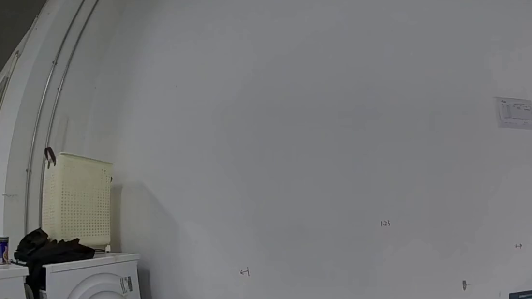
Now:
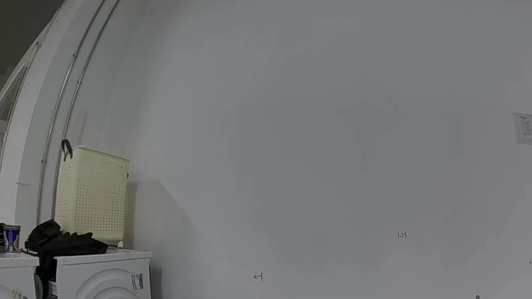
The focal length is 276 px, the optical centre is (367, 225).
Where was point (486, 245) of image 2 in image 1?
[471, 230]
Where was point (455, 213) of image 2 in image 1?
[438, 199]
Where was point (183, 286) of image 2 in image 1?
[171, 286]
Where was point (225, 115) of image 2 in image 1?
[205, 112]
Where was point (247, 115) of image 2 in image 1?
[227, 112]
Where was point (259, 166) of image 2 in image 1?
[241, 162]
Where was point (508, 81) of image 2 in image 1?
[487, 66]
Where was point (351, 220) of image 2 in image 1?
[334, 211]
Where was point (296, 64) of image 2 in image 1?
[274, 58]
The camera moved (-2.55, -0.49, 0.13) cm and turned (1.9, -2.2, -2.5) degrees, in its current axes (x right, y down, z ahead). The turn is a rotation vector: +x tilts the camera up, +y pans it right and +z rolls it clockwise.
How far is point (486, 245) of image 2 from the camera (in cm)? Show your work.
Same point in image 1: (471, 230)
Lens distortion: too large to triangulate
Depth by eye ≈ 113.1 cm
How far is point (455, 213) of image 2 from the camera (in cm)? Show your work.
Same point in image 1: (438, 199)
Lens distortion: small
With the camera's turn undone = (438, 199) rotated by (-1.9, 2.2, 2.5) degrees = (450, 211)
Parallax in x = 450 - 455 = -5 px, too small to triangulate
Depth by eye ≈ 114.5 cm
